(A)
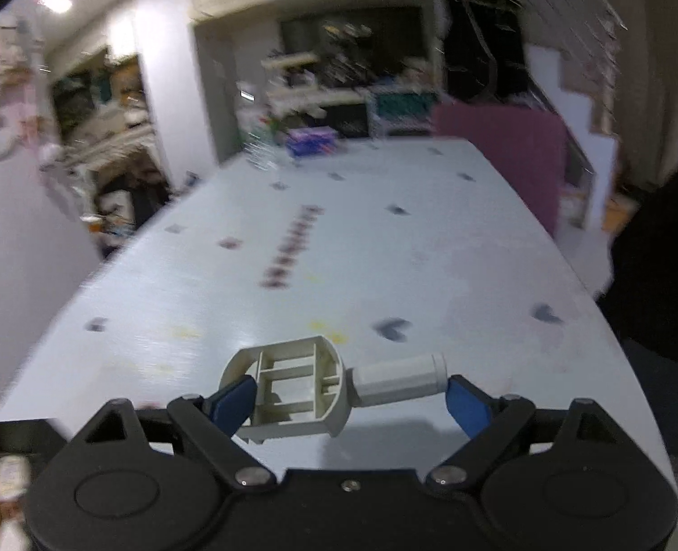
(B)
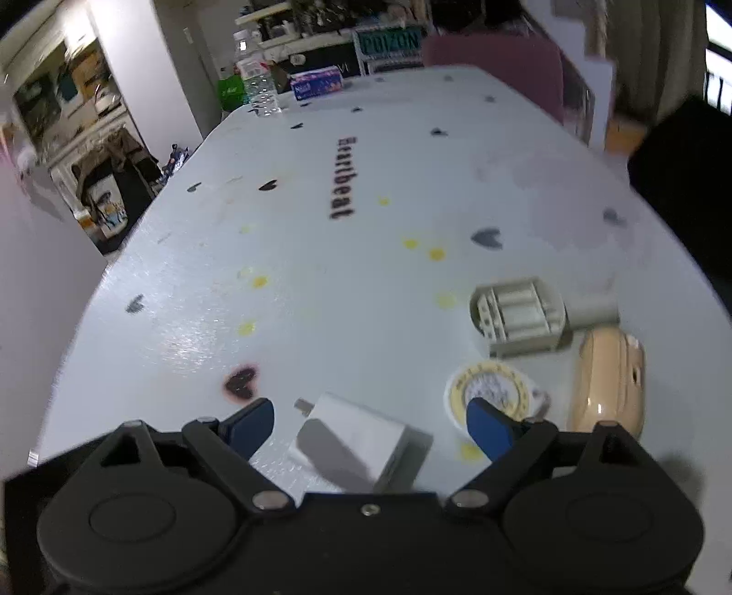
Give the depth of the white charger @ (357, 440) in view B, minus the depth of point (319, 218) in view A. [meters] -0.328 metres
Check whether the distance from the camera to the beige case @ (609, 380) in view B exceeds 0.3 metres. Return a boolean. false
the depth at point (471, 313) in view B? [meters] 0.204 metres
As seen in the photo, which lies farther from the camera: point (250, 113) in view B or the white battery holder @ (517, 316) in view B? point (250, 113) in view B
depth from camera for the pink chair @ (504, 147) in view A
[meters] 1.423 metres
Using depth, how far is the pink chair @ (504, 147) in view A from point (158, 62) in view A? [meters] 2.101 metres
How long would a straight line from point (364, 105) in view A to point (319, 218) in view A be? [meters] 1.478 metres
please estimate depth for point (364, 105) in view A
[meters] 1.679 metres
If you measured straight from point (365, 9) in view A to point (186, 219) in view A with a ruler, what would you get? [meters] 1.941 metres
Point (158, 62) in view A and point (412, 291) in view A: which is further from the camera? point (158, 62) in view A
